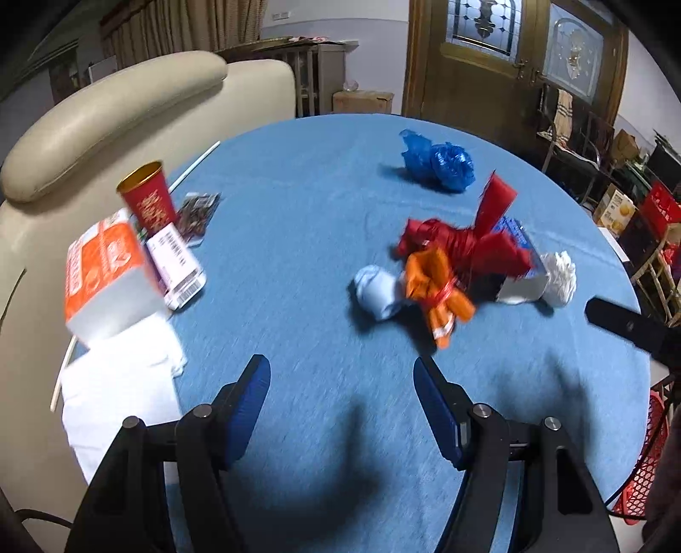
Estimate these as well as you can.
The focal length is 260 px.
[request] Tell me whether pixel x=539, y=168 is closer to the camera than pixel x=224, y=445.
[reply] nope
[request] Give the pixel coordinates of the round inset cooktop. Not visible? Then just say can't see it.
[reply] can't see it
[request] Find a red cup and give the pixel. Not visible? Then just say can't see it.
[reply] x=147, y=200
[request] Point to an orange bag. Not visible? Then just say can't see it.
[reply] x=439, y=285
[request] Point to a pale blue wad, then give the depth in cm. Not visible? Then just say can't see it.
[reply] x=379, y=292, 18.0 centimeters
